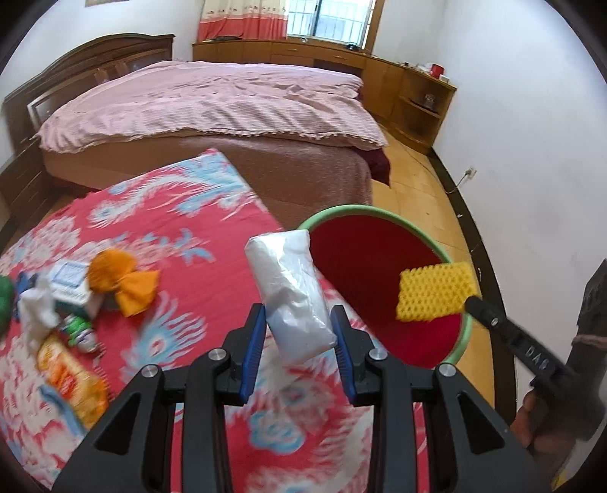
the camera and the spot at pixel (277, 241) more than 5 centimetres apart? Yes
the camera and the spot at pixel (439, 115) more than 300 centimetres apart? No
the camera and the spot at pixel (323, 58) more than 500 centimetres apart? No
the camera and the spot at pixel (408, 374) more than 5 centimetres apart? Yes
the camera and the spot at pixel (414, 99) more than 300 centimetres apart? No
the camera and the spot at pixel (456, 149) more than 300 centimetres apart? No
